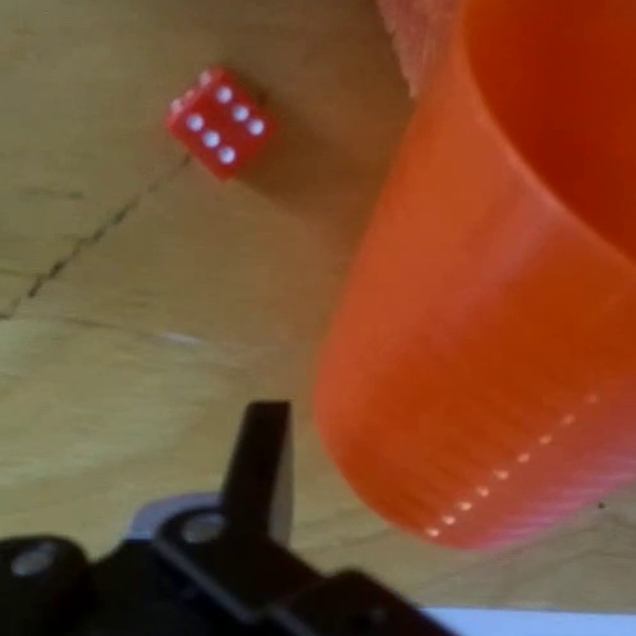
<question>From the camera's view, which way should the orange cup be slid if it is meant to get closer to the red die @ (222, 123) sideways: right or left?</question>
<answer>left</answer>
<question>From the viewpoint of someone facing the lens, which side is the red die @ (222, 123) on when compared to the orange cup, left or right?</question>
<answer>right</answer>
